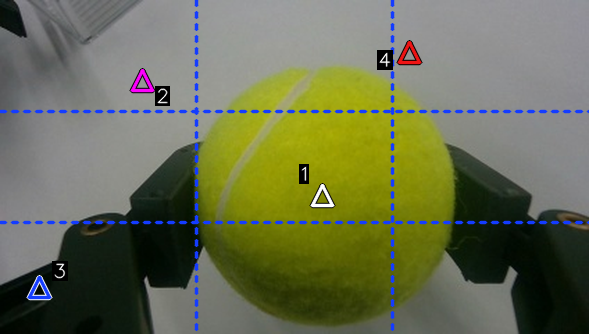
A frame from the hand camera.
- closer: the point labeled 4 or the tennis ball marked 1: The tennis ball marked 1.
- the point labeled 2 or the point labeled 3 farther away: The point labeled 2.
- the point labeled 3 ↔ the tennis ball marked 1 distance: 6.2 centimetres.
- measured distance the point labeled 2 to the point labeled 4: 19.3 centimetres.
